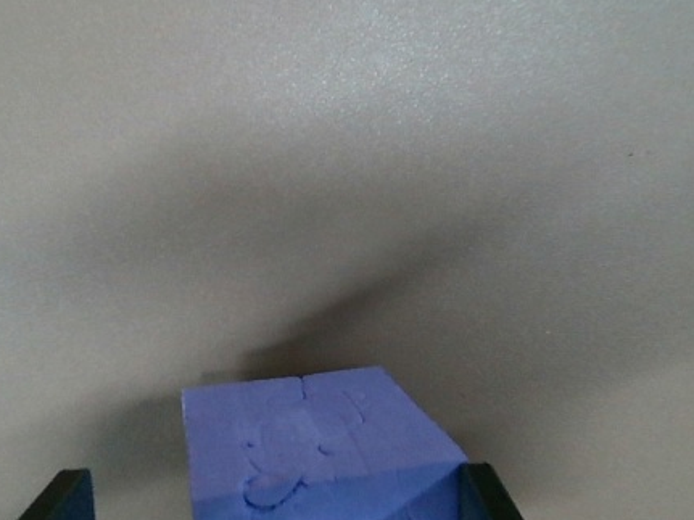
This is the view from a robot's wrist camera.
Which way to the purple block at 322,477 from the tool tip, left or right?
right
